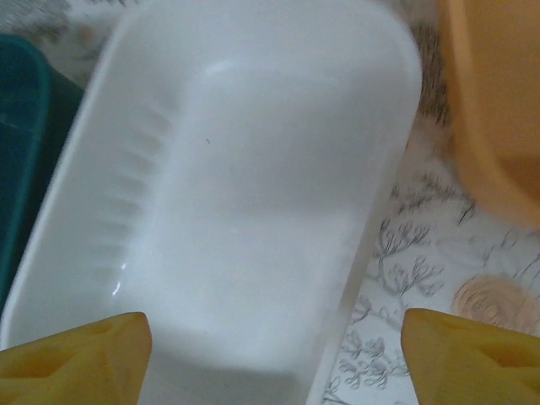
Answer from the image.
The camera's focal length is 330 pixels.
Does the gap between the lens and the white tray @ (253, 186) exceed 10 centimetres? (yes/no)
Yes.
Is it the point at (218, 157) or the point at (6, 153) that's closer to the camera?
The point at (218, 157).
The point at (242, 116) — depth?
22.2 centimetres.
